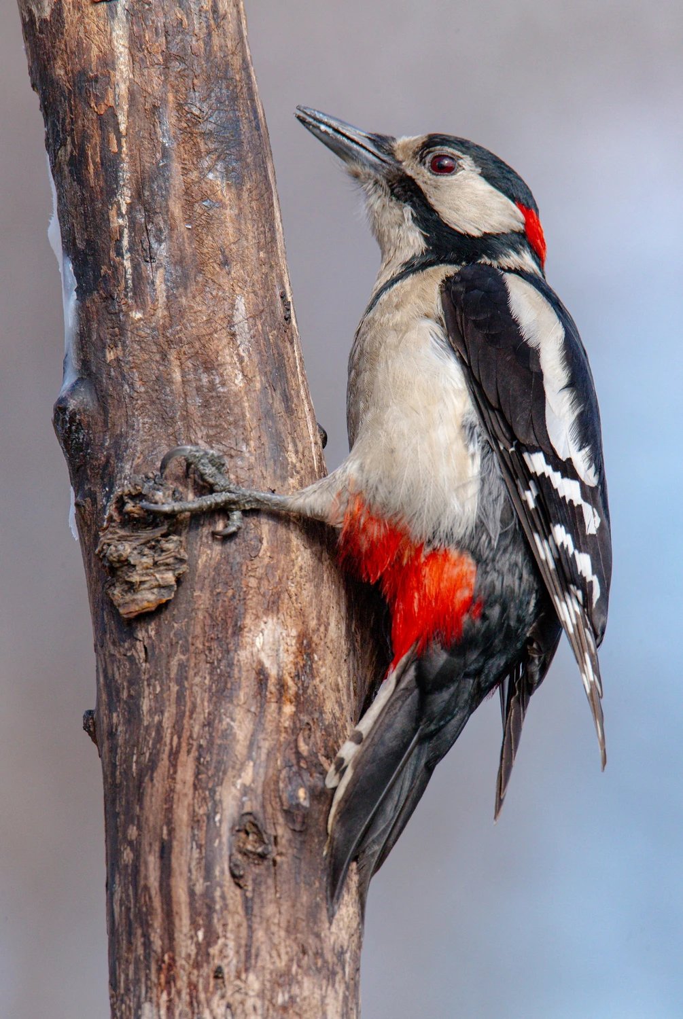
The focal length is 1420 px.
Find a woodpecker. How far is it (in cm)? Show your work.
Position in the image: (452, 474)
Endpoints: (361, 890), (459, 138)
Size in the image = √((459 − 361)² + (890 − 138)²) = 758 px
Real size ≈ 20.5 cm
Depth = focal length × real size / size in the image = 1420 × 20.5 / 758 = 38.4 cm
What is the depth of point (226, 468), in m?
0.34
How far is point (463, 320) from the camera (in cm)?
39.1
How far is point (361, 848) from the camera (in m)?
0.33
